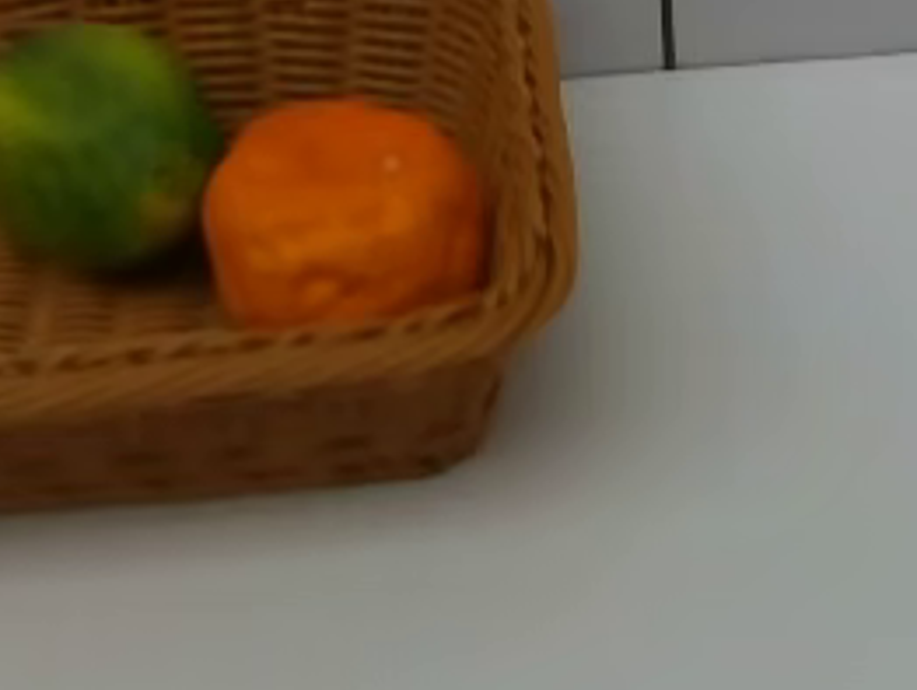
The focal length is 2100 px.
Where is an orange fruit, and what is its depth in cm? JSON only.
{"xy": [344, 215], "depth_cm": 51.7}
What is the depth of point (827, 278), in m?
0.590
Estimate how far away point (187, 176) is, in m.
0.559
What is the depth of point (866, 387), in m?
0.558
